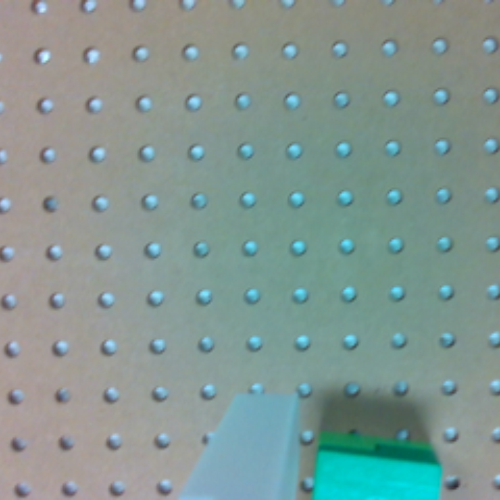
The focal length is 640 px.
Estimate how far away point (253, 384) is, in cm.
33.7
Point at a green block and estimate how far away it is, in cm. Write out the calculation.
Pixel: (357, 467)
Edges: (317, 466), (440, 466)
Size in the image = 440 - 317 = 123 px
Actual size ~ 5.8 cm
Distance = focal length * actual size / size in the image = 640 * 5.8 / 123 = 30.2 cm
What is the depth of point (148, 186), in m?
0.330
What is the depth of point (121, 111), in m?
0.328
